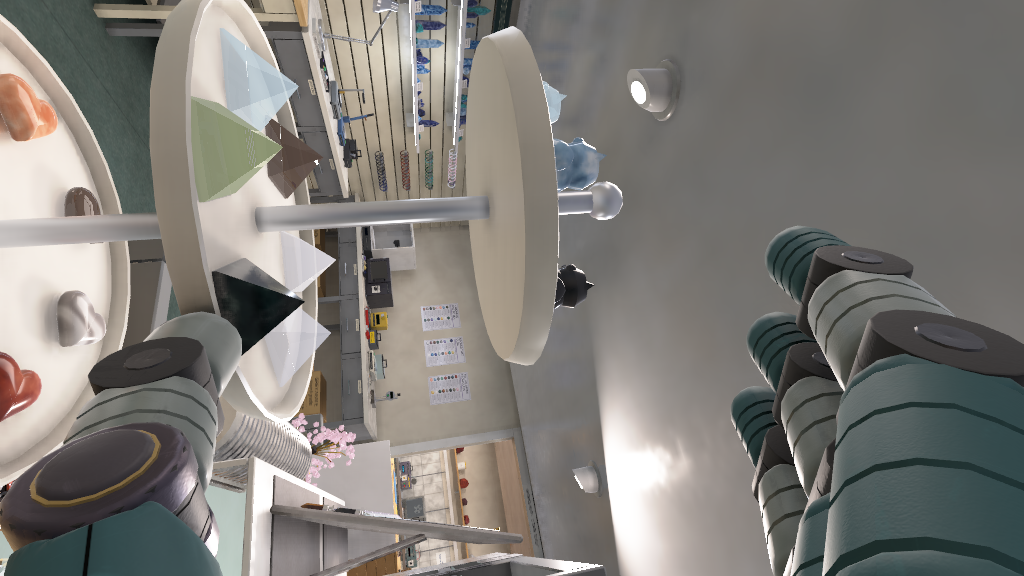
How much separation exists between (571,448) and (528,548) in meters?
3.852

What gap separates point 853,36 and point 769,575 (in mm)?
1282

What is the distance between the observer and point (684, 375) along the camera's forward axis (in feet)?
5.261

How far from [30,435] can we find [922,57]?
46.95 inches

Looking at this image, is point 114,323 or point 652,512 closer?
point 114,323

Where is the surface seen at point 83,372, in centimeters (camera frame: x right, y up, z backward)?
(-31.4, -6.2, -35.8)

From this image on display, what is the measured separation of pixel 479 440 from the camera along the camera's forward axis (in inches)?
164.36

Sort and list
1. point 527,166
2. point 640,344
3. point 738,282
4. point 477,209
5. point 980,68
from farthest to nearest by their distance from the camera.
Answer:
point 640,344, point 738,282, point 980,68, point 477,209, point 527,166

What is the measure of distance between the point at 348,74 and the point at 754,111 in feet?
9.622

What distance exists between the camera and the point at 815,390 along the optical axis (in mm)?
152

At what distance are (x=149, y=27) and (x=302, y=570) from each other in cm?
264.3

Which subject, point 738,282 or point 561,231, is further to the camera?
point 561,231

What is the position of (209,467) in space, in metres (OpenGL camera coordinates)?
(-0.085, -0.051, -0.138)

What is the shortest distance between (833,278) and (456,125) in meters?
3.736

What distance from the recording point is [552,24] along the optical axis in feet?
8.390

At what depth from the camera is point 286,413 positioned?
29.6 centimetres

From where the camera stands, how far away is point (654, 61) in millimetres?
1612

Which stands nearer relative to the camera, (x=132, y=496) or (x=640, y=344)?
(x=132, y=496)

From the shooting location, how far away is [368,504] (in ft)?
3.800

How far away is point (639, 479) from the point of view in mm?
2012

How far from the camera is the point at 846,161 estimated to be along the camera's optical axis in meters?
0.957

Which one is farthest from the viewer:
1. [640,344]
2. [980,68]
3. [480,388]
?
[480,388]

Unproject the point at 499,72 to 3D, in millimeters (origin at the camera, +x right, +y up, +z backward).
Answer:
(-7, 115, -262)
